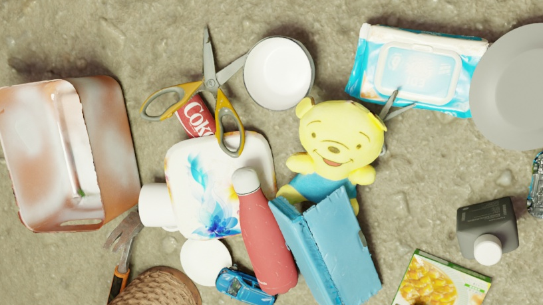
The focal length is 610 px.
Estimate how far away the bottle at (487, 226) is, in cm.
90.0
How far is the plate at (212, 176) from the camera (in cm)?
105.4
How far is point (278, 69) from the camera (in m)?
0.940
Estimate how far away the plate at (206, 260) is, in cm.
115.3
